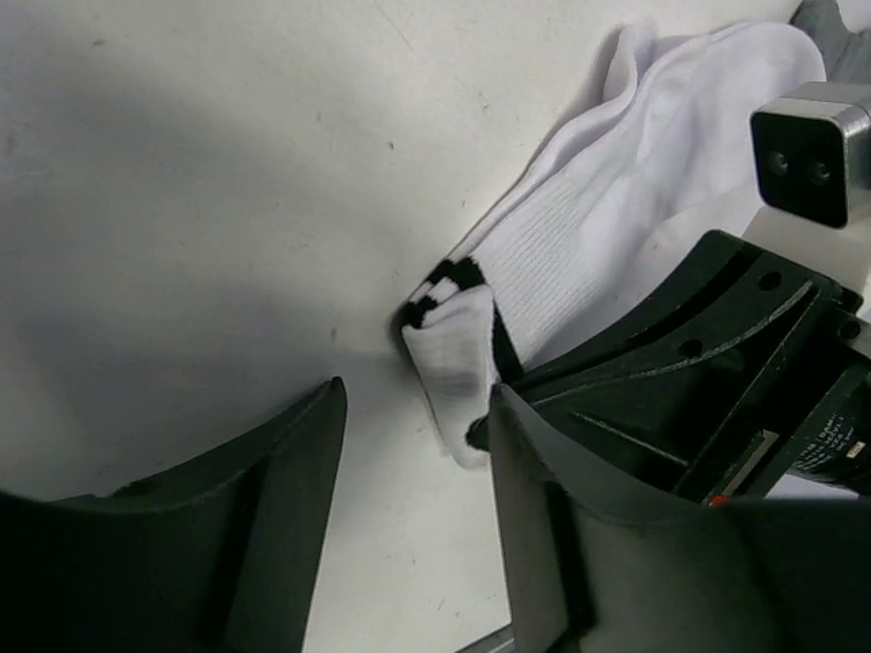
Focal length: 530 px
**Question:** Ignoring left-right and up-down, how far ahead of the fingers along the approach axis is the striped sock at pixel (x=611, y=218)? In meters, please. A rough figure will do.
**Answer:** ~0.10m

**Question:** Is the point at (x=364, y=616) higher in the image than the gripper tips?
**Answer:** no

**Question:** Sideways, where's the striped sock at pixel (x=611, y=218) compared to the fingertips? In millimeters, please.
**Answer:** 81mm right

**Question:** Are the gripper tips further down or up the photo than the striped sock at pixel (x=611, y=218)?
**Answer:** down

